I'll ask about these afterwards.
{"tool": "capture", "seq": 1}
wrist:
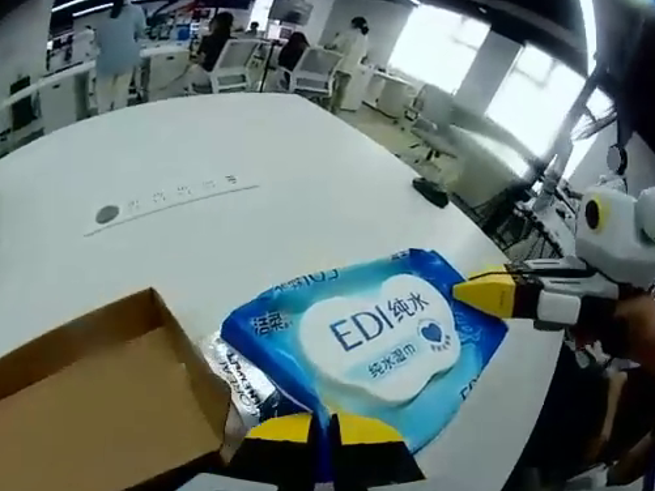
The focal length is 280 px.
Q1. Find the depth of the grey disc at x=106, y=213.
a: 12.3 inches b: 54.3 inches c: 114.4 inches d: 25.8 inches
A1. a

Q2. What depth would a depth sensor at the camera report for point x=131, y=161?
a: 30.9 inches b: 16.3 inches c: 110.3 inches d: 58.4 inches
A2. b

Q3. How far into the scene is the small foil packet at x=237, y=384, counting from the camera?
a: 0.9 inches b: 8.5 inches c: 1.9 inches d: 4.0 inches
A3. b

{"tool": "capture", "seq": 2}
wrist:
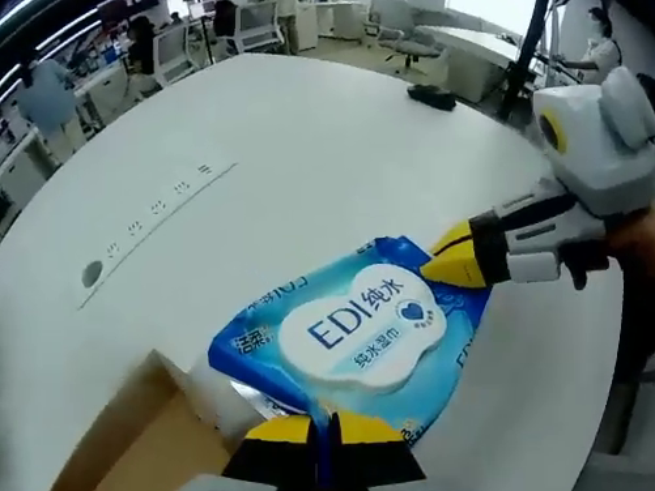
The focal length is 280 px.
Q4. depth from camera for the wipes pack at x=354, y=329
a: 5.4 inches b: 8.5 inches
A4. a

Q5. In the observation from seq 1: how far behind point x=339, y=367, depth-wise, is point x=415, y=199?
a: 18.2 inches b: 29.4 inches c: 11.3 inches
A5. a

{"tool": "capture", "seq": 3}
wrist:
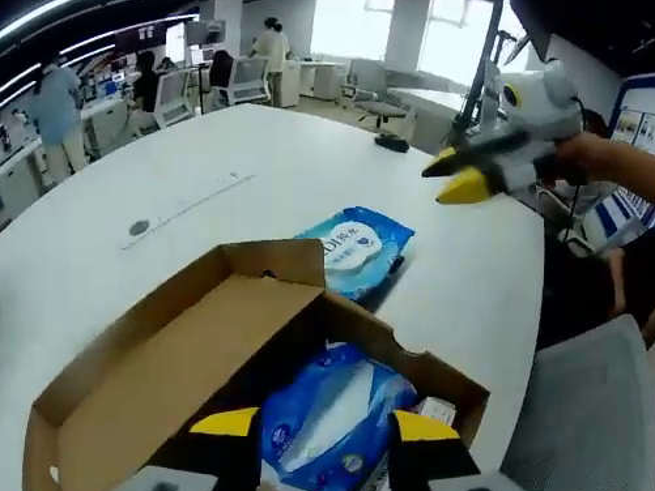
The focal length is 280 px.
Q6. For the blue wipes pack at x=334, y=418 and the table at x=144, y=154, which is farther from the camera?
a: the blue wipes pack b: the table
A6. b

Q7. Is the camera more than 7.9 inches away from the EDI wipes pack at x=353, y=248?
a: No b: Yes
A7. b

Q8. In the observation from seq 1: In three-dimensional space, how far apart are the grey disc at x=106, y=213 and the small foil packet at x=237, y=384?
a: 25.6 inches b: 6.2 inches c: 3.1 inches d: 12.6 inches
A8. d

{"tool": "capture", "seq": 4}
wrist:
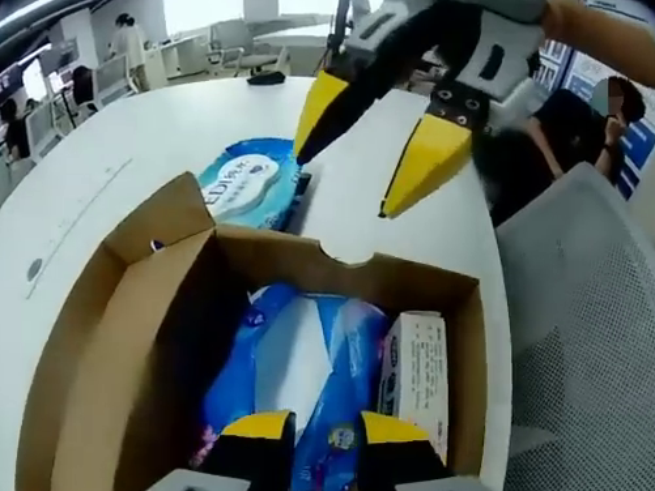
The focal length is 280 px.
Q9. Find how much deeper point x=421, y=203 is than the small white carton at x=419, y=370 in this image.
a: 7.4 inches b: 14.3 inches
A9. a

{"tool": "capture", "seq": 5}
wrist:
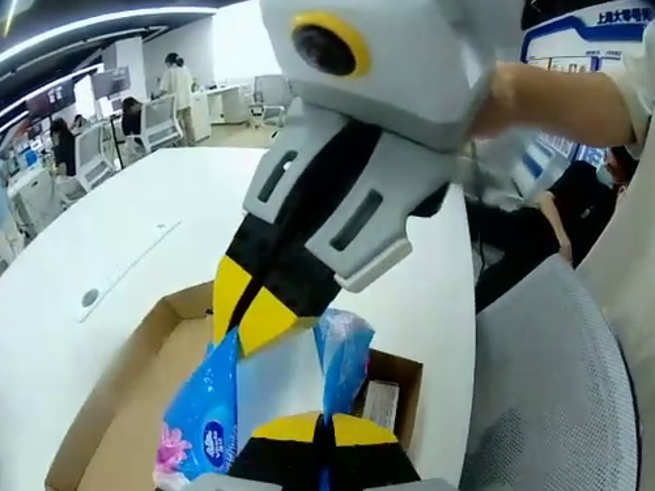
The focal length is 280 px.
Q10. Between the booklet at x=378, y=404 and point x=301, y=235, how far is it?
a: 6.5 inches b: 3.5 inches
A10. a

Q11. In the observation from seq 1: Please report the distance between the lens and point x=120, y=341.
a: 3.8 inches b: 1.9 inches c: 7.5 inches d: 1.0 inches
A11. c

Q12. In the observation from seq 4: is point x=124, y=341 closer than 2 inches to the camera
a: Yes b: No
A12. b

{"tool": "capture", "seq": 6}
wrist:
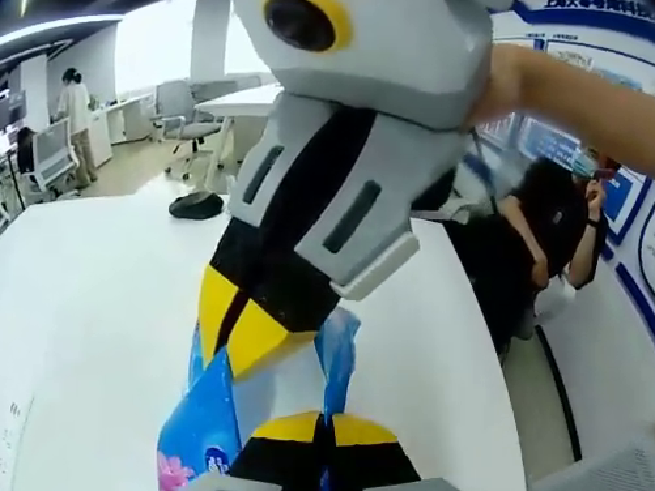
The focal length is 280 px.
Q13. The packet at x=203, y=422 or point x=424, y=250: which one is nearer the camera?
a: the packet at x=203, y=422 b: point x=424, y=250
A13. a

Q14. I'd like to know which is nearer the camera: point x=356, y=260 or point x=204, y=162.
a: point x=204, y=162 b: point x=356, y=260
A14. b

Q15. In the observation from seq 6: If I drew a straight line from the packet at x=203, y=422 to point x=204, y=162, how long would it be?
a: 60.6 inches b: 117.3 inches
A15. b

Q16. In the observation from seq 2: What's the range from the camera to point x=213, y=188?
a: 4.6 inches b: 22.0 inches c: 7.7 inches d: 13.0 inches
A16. d

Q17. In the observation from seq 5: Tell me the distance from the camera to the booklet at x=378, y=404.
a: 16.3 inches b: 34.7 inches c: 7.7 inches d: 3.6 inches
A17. c

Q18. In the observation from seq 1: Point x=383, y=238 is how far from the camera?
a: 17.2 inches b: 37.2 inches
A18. a

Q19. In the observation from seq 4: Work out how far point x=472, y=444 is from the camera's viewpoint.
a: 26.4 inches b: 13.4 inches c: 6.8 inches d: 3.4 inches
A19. d

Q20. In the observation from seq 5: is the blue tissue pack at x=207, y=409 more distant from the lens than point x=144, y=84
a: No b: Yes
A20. a

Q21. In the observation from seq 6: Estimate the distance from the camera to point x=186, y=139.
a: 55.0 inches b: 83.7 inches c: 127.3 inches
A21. b

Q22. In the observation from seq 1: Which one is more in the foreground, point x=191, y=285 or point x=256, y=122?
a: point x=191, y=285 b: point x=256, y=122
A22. a

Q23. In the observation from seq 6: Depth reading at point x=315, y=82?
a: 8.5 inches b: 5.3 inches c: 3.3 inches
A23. c

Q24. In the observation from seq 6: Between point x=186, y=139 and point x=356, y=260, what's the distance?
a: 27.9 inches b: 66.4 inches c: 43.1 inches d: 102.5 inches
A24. d

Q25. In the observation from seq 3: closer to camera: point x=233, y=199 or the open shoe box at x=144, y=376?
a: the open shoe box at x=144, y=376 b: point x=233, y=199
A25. a

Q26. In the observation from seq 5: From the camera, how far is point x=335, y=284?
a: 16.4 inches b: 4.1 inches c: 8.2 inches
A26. b

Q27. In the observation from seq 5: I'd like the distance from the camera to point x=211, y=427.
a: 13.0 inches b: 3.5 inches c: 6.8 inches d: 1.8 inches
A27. b

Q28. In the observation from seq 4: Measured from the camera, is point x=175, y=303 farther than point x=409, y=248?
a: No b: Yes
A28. a

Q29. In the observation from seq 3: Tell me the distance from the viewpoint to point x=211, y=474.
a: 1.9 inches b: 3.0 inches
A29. a

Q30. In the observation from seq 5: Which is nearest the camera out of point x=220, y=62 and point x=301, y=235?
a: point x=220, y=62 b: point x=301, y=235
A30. b

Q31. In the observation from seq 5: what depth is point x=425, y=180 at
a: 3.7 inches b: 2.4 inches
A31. a

